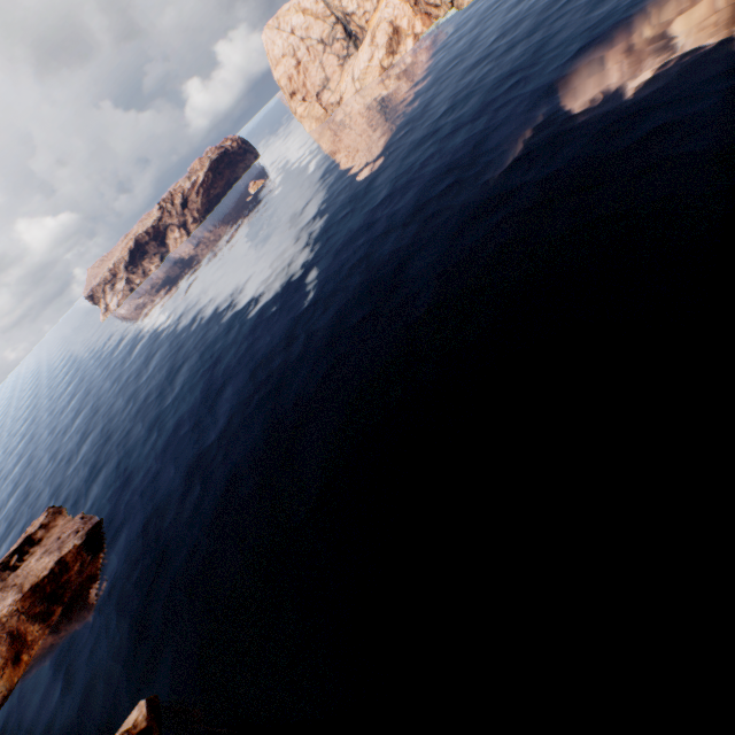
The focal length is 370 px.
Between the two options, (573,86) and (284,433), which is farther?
(573,86)

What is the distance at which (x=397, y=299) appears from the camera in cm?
3669

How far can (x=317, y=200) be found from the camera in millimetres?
72438

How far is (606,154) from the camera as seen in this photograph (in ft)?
101

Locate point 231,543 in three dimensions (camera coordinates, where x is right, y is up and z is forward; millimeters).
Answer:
(-11364, -14720, 30688)

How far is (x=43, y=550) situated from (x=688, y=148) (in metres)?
77.3

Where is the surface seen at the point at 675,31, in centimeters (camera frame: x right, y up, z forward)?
(2913, 3174, 3472)

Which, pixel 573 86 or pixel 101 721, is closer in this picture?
pixel 101 721

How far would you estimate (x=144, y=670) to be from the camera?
93.1 ft

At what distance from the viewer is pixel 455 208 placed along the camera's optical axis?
40031 millimetres

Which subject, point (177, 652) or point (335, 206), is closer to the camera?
point (177, 652)

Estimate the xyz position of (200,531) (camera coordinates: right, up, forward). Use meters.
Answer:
(-15.53, -15.21, 34.16)

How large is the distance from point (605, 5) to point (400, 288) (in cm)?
4731

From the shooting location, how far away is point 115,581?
37.7 meters

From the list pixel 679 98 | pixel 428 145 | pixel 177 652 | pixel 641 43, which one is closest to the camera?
pixel 177 652

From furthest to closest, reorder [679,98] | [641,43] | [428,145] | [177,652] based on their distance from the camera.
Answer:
1. [428,145]
2. [641,43]
3. [679,98]
4. [177,652]

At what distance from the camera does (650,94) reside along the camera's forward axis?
31672 millimetres

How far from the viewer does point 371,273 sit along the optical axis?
4272cm

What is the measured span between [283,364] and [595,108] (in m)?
40.8

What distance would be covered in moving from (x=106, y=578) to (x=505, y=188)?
190 feet

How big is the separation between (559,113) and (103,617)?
224 ft

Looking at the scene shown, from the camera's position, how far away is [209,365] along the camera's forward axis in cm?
5631

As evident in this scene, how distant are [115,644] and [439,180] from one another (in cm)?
5847
